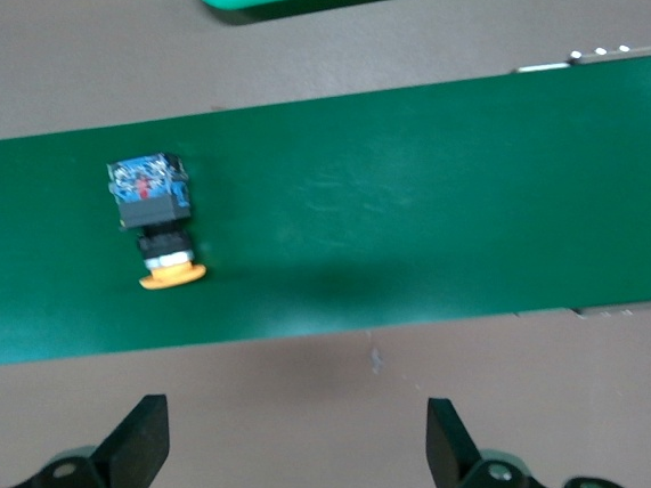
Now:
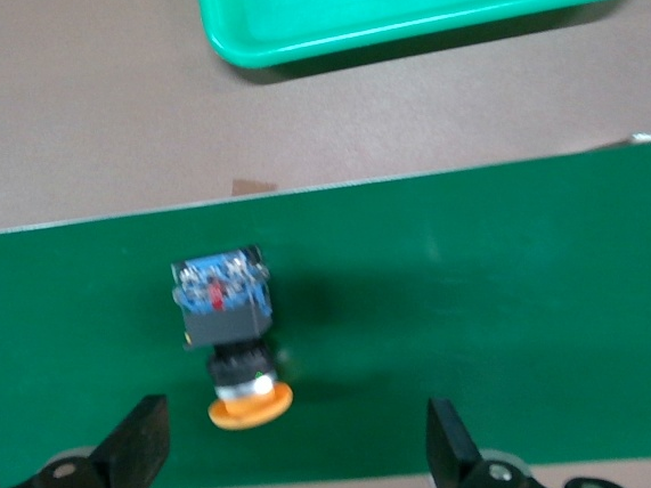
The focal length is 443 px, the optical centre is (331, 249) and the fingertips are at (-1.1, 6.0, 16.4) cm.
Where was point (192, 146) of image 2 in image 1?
[175, 77]
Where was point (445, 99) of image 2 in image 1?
[386, 42]
